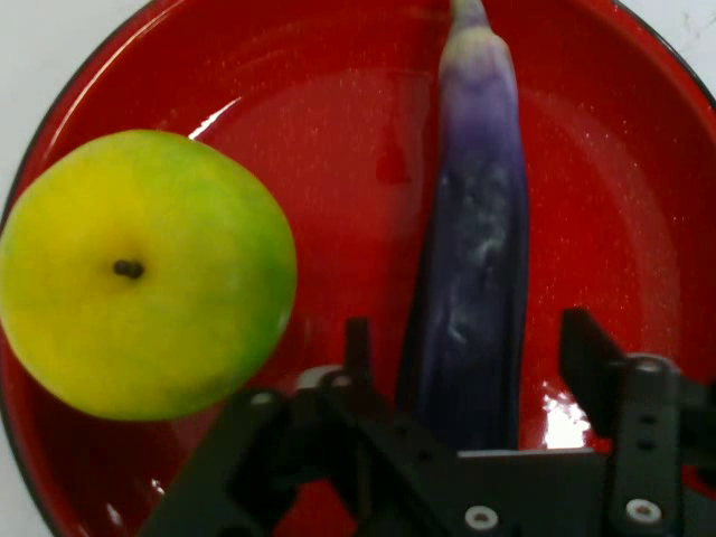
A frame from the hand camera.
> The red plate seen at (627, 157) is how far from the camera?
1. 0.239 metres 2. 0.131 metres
1
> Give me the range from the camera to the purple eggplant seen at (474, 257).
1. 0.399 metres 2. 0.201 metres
2
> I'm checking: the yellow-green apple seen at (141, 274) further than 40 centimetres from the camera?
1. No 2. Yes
1
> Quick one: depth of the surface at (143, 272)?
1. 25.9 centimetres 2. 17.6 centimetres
2
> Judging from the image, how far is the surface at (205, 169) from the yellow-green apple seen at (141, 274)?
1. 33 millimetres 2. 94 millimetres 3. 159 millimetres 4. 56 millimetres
1
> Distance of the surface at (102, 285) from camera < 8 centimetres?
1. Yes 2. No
2
